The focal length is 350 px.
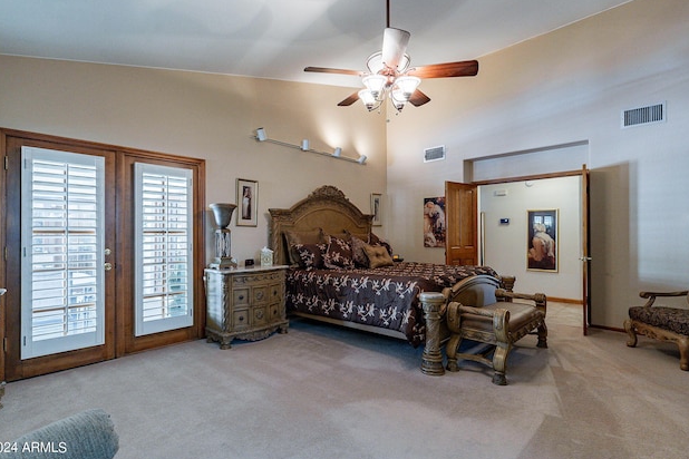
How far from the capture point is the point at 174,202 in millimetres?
4085

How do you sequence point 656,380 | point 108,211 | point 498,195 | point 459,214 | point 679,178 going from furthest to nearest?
point 498,195, point 459,214, point 679,178, point 108,211, point 656,380

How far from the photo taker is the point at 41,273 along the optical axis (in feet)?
10.3

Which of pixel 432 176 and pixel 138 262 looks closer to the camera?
pixel 138 262

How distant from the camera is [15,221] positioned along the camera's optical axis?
121 inches

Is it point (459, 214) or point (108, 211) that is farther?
point (459, 214)

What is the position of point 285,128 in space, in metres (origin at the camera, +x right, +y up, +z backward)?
(-0.90, 1.56, -5.43)

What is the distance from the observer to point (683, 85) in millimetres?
4267

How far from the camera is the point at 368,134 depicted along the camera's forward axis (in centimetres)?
689

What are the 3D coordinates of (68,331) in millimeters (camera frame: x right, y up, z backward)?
(-2617, -968, -3314)

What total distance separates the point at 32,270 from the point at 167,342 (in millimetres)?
1522

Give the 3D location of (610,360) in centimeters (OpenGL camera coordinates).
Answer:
(271, -134, -358)

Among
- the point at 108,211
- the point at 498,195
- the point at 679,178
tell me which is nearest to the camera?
the point at 108,211

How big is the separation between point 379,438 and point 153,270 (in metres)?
3.03

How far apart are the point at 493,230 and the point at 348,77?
4680mm

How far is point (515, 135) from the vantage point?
18.4 feet

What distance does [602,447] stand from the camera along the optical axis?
209 cm

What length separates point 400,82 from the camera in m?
3.18

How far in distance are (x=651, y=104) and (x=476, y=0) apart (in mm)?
2676

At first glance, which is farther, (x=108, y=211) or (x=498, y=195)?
(x=498, y=195)

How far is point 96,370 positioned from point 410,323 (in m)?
3.03

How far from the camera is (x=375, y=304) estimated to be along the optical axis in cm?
376

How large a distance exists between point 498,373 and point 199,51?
4.32 m
